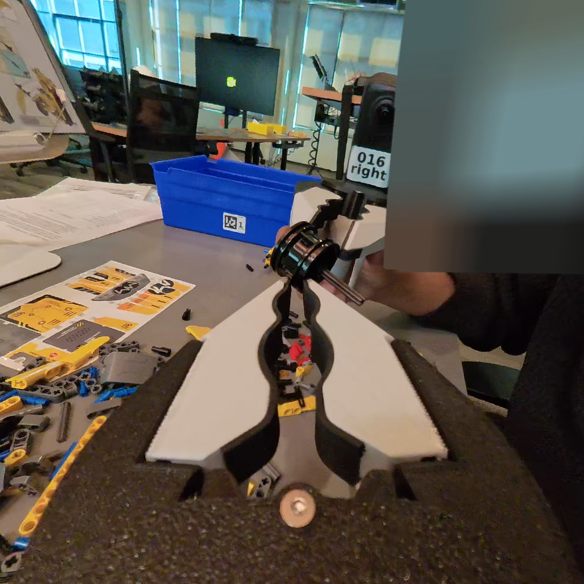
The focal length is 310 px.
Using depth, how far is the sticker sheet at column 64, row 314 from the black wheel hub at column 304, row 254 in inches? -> 11.5 inches.
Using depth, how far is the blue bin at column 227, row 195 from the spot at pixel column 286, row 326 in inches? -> 11.2 inches.
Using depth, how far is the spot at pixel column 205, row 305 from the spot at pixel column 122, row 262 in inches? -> 5.9 inches.
